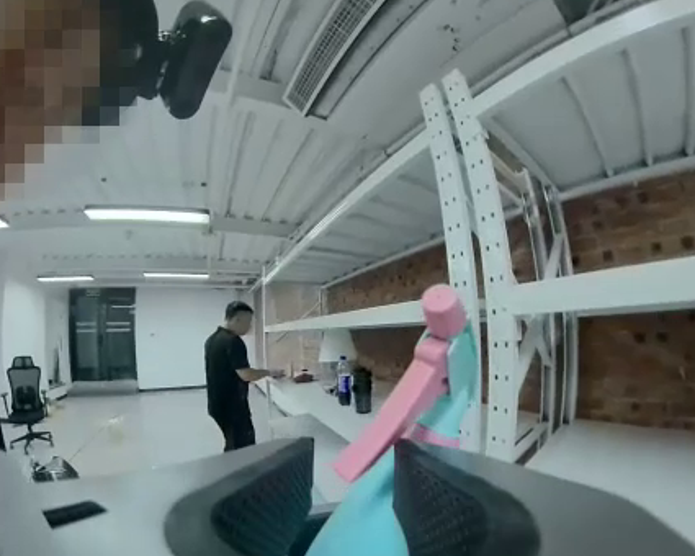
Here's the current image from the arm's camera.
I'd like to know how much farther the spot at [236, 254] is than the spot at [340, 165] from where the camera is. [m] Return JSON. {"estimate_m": 2.23}
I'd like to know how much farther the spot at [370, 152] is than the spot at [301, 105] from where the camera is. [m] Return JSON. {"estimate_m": 0.54}
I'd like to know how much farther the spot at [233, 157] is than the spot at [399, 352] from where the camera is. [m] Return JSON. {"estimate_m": 0.48}
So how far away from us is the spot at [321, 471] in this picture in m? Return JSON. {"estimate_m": 1.11}
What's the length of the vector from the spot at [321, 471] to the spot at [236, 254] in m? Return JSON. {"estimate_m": 4.23}
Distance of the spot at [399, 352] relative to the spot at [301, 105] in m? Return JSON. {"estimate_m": 1.59}
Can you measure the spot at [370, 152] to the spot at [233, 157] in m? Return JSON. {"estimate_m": 1.19}
